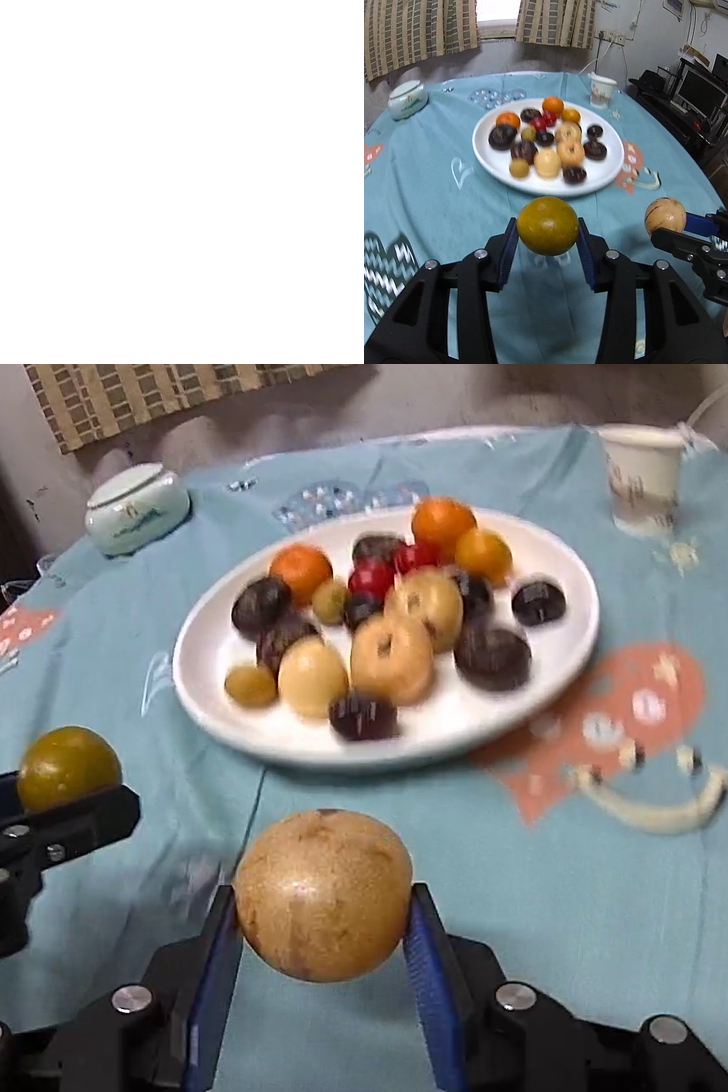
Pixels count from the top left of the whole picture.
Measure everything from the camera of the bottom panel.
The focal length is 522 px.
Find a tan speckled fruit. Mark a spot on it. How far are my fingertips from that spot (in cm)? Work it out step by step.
Where the fingertips would meet: at (330, 911), depth ≈ 12.9 cm
Tan speckled fruit: at (324, 894), depth ≈ 10.3 cm
Ahead = object depth − fingertip depth = 10.3 − 12.9 = -2.6 cm
Right of the fingertips ≈ -0.1 cm
Down from the fingertips ≈ -1.1 cm
Distance = √(ahead² + right² + down²) = √((-2.6)² + (-0.1)² + (-1.1)²) = 2.8 cm
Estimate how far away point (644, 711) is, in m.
0.226
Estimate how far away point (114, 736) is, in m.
0.328
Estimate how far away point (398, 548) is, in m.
0.332
